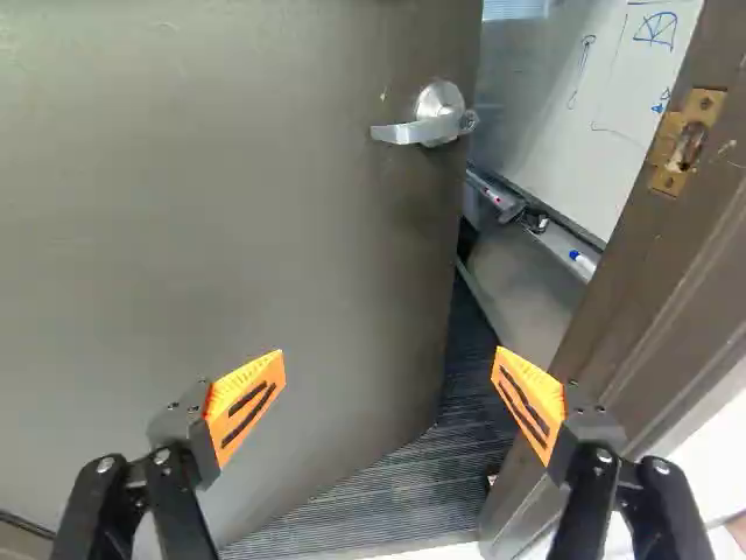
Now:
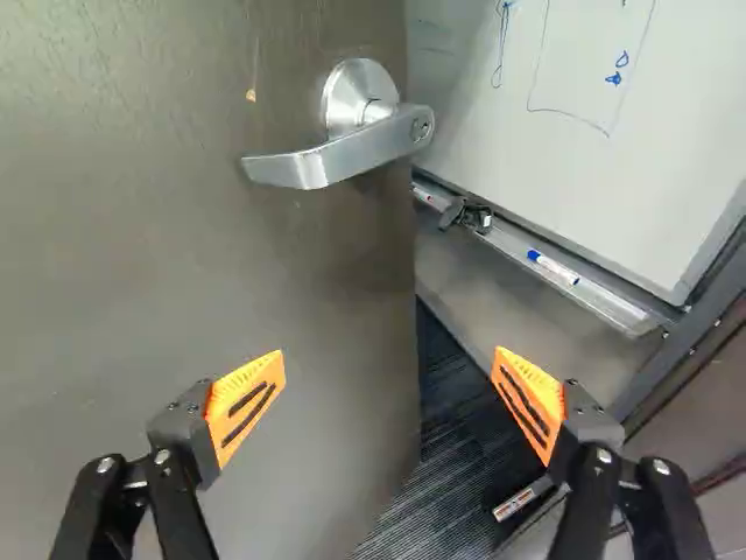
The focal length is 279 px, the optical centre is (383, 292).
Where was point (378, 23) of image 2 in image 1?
[459, 62]
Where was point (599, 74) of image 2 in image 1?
[647, 104]
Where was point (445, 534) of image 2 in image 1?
[442, 486]
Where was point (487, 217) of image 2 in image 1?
[544, 220]
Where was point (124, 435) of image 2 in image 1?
[279, 256]
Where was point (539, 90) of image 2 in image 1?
[601, 114]
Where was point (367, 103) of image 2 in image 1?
[442, 106]
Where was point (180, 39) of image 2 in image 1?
[359, 67]
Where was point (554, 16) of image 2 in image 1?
[620, 56]
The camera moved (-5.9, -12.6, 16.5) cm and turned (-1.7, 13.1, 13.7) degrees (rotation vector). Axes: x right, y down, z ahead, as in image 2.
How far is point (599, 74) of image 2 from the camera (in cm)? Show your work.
Match in image 1: (647, 104)
Lens distortion: too large to triangulate
Depth ≈ 41.0 cm
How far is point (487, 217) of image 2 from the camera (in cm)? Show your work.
Match in image 1: (544, 220)
Lens distortion: small
Without the rotation = (544, 220) rotated by (1.7, -13.1, -13.7) degrees = (449, 192)
Disparity in x = 449 − 487 = -38 px
Pixels from centre = 449 − 383 = 66 px
Depth = (focal length × move right − pixels from centre × move ahead) ÷ disparity = (279 × (-5.9) − 66 × 16.5) ÷ (-38) = (-1646.1 − 1089) ÷ (-38) = -2735.1 ÷ (-38) = 72.0 cm
